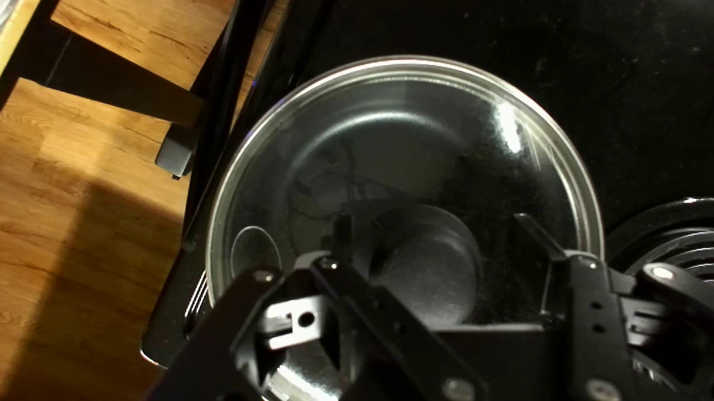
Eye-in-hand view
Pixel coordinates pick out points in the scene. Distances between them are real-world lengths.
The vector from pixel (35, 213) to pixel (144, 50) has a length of 564 mm.
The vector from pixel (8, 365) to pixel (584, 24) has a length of 1631 mm.
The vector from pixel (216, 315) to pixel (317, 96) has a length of 118 mm.
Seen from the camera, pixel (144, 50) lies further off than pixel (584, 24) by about 811 mm.
